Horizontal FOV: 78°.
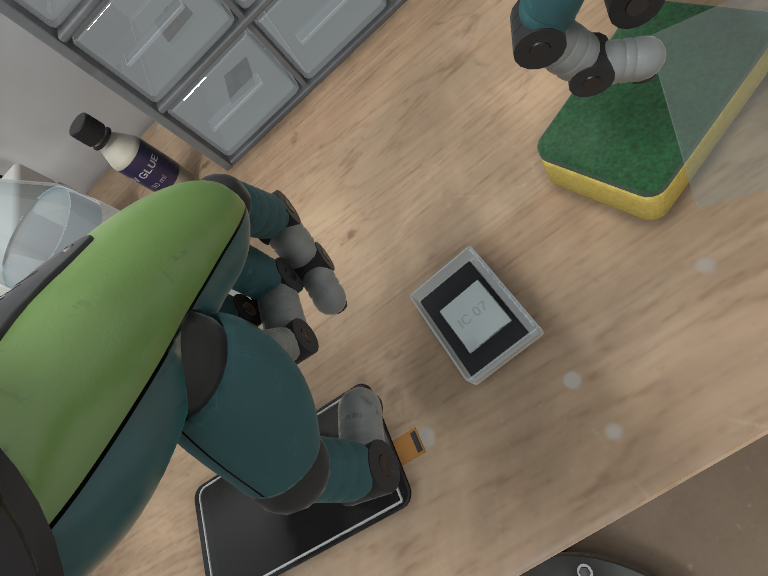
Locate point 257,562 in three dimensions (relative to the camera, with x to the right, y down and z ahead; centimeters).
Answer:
(-7.3, 15.8, 27.2)

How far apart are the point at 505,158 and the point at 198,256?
0.738 feet

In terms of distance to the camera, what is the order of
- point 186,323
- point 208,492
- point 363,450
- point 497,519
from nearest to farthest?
1. point 186,323
2. point 363,450
3. point 497,519
4. point 208,492

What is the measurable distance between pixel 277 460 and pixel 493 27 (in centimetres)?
32.3

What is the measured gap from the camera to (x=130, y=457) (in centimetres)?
7.3

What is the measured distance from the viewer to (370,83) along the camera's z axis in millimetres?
368

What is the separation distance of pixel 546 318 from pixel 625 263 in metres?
0.046

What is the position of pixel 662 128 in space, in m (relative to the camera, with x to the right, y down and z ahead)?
(0.124, -0.071, 0.210)

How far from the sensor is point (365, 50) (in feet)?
1.264

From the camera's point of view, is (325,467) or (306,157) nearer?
(325,467)

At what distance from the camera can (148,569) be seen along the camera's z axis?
0.315m

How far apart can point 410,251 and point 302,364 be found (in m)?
0.102

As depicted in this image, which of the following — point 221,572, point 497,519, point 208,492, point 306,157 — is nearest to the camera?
point 497,519

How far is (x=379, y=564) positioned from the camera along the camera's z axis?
240 mm

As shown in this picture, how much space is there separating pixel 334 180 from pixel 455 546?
0.821 ft

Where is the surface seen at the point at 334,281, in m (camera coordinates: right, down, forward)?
(-0.020, -0.003, 0.191)

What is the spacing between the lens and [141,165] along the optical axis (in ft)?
1.314

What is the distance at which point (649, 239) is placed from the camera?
0.747ft

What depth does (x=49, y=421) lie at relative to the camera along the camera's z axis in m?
0.066

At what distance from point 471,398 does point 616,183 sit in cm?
12.5

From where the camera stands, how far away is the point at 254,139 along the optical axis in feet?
1.354

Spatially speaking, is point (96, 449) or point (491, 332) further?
point (491, 332)

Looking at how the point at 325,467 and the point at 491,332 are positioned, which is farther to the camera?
the point at 491,332
